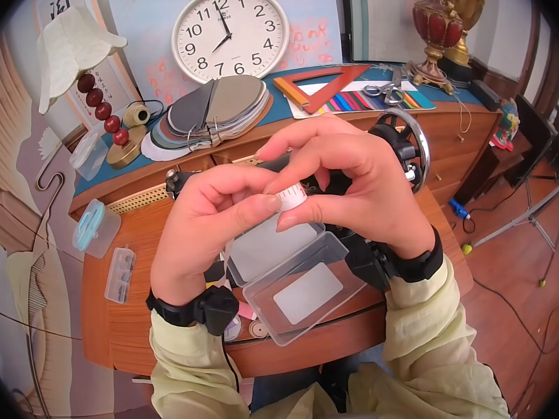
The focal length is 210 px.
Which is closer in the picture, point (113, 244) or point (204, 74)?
point (113, 244)

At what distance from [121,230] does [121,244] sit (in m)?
0.04

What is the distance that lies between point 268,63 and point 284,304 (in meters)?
0.59

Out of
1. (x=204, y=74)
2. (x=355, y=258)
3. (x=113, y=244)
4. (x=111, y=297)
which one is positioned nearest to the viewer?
(x=355, y=258)

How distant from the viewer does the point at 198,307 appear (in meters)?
0.19

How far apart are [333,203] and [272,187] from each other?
4.2 centimetres

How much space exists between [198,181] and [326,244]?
0.28m

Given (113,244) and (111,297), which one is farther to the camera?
(113,244)

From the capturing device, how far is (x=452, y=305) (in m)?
0.18

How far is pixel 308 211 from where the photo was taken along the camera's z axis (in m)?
0.14

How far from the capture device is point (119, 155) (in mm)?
438

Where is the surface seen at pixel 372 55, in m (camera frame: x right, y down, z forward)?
(0.311, -0.516, 0.528)

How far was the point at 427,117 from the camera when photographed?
435 millimetres

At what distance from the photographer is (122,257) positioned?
399 millimetres

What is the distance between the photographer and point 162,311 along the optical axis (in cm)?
18.0

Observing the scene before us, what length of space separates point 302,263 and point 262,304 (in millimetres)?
99

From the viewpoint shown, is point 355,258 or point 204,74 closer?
point 355,258

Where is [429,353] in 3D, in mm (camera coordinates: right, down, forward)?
(190, 184, 175)

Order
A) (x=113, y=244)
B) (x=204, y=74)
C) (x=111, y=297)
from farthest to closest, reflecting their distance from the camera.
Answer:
(x=204, y=74) → (x=113, y=244) → (x=111, y=297)

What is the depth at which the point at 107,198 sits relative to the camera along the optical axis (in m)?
0.42

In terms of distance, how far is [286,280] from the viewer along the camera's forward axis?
0.36 m

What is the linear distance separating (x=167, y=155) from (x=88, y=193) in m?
0.31

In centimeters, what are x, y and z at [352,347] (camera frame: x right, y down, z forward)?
(11.4, 21.5, 26.9)
